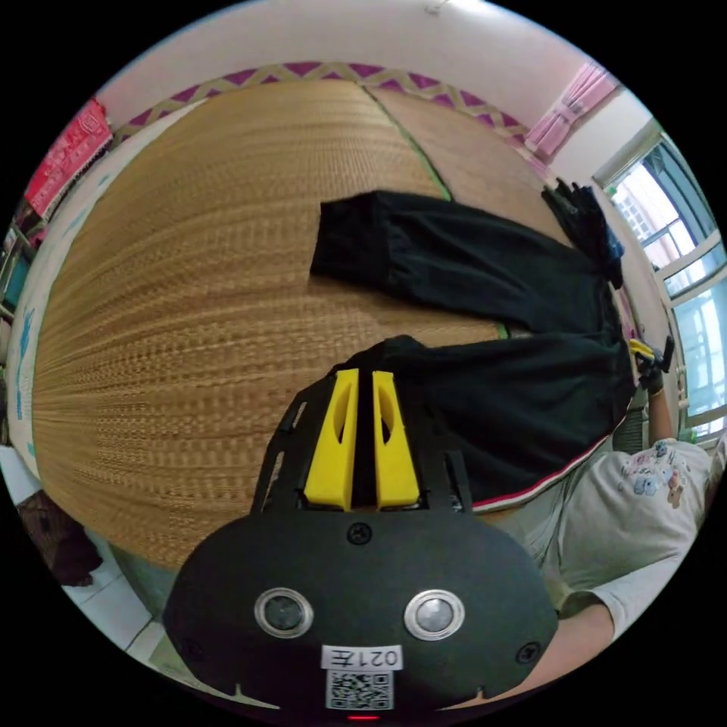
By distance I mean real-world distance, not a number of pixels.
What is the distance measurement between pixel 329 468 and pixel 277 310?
163 millimetres

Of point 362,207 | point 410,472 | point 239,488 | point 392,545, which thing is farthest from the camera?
point 362,207

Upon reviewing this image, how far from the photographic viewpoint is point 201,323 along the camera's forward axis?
167 mm

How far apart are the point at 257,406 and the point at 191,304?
0.433 feet

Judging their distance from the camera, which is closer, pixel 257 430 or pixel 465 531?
pixel 465 531

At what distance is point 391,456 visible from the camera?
0.242 ft

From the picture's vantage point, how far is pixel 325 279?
201 mm

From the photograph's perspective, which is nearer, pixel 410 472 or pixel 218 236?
pixel 410 472

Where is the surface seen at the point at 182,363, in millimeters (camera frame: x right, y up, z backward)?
(-178, 5, -156)

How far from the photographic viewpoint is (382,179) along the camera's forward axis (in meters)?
0.257

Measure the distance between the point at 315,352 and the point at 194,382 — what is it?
120 mm

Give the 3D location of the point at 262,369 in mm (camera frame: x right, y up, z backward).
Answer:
(-93, 0, -173)

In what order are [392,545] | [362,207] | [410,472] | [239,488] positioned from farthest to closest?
[362,207] → [239,488] → [410,472] → [392,545]

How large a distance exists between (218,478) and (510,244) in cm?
49.0

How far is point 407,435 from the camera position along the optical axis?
0.082m

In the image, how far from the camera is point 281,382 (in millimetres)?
174

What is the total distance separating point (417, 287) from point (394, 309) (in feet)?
0.109

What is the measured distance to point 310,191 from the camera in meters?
0.224

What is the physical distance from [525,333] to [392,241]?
8.76 inches

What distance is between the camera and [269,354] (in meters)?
0.176

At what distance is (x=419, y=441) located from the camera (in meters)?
0.079

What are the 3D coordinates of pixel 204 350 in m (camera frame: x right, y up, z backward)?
(-0.154, 0.017, -0.164)

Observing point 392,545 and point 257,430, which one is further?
point 257,430
